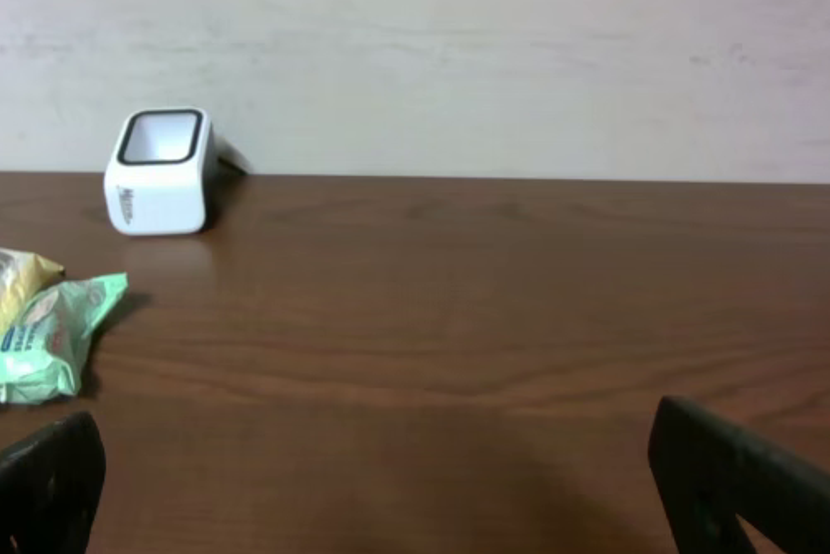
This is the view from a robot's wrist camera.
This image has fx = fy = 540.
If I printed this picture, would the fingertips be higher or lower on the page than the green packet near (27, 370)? lower
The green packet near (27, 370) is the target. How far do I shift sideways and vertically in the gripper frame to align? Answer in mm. left by 194, down by 113
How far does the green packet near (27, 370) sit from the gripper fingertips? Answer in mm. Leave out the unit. 286
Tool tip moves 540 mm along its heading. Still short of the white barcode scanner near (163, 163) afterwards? no
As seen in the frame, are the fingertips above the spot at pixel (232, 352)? no
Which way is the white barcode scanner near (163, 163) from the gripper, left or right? left
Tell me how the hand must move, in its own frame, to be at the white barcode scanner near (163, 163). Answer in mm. left by 184, down by 49, forward by 398
